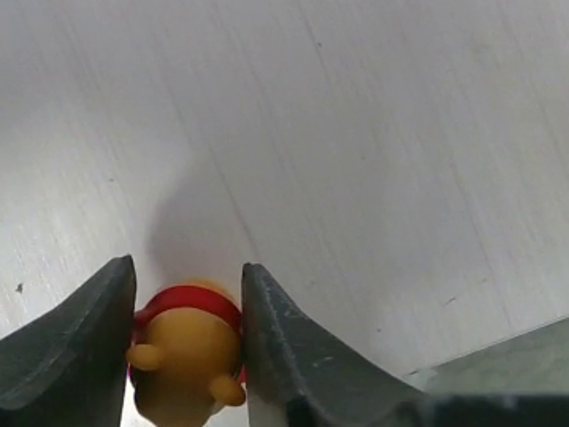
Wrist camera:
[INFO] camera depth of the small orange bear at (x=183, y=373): 12.4 centimetres
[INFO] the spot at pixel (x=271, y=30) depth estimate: 16.0 centimetres
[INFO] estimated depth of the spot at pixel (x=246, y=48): 16.0 centimetres
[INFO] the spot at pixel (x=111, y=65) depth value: 15.9 centimetres
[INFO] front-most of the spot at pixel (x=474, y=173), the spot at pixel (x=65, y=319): the spot at pixel (x=65, y=319)
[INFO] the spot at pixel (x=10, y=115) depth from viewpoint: 16.0 centimetres
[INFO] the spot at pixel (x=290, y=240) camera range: 16.6 centimetres
